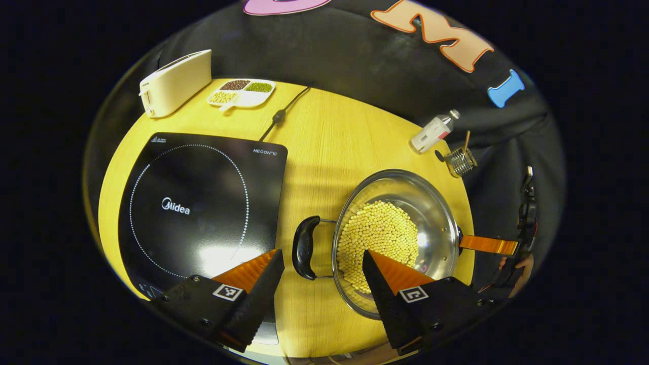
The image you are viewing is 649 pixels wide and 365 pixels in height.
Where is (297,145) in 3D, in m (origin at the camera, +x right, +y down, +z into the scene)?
(-0.055, -0.097, 0.329)

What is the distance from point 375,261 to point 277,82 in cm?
55.1

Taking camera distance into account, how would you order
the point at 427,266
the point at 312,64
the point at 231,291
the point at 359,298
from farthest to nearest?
the point at 312,64
the point at 427,266
the point at 359,298
the point at 231,291

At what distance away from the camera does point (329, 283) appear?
0.225 meters

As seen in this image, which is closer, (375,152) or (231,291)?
(231,291)

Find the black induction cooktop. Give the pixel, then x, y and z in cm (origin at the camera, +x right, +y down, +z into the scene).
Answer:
[197,203], at (-16.3, 2.5, 16.2)

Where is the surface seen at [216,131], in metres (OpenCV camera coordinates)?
(-0.234, -0.135, 0.278)

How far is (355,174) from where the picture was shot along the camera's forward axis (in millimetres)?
342

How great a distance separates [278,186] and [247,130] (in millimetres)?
193

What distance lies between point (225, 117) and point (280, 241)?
33.3 cm

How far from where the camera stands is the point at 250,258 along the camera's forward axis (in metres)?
0.159

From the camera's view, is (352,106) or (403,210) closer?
(403,210)

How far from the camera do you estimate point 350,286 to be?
21.2cm

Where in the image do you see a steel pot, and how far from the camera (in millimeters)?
[431, 213], 293 millimeters

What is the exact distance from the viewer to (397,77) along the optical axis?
0.348 meters

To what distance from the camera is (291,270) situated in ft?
0.713

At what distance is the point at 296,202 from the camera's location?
0.274 metres

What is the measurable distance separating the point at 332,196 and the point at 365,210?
68 mm

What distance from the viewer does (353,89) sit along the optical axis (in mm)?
428

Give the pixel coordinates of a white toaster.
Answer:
[175, 83]
